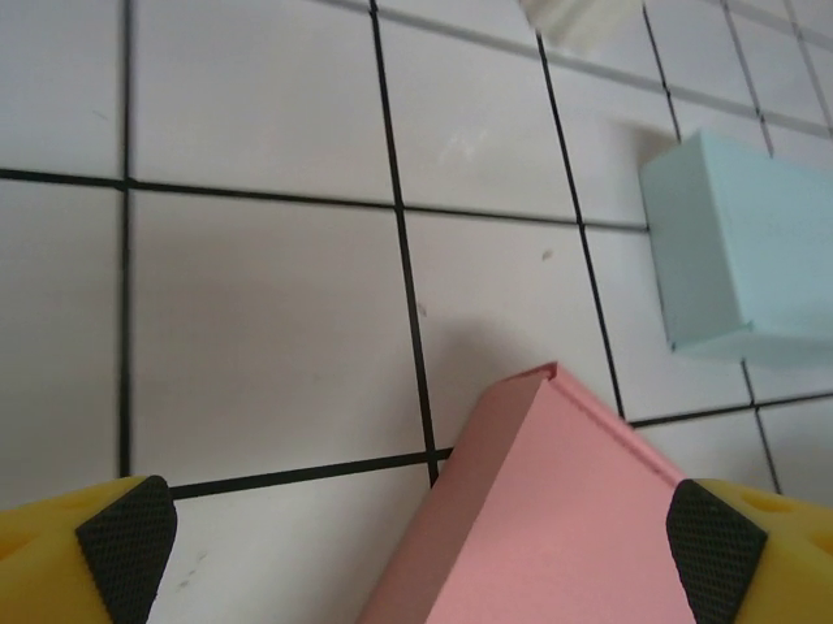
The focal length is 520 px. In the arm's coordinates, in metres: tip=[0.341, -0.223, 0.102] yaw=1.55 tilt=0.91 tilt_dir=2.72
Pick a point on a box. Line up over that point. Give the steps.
Box: at (546, 520)
Spot straight below the gripper: (299, 500)
Error right in the picture: about 0.067 m
Error up in the picture: about -0.006 m
Picture right, in the arm's axes = (cos(yaw), sin(yaw)) = (cos(1.55), sin(1.55)) = (0.021, 1.000)
Picture up, in the arm's axes = (-sin(yaw), cos(yaw)) = (-1.000, 0.021)
Move = error right * picture right + error up * picture up = 0.067 * (0.021, 1.000) + (-0.006) * (-1.000, 0.021) = (0.007, 0.067) m
Target = tip + move = (0.341, -0.223) + (0.007, 0.067) = (0.348, -0.156) m
Length of the move = sqrt(0.007^2 + 0.067^2) = 0.067 m
Already lined up (within 0.02 m)? 0.067 >= 0.02, so no
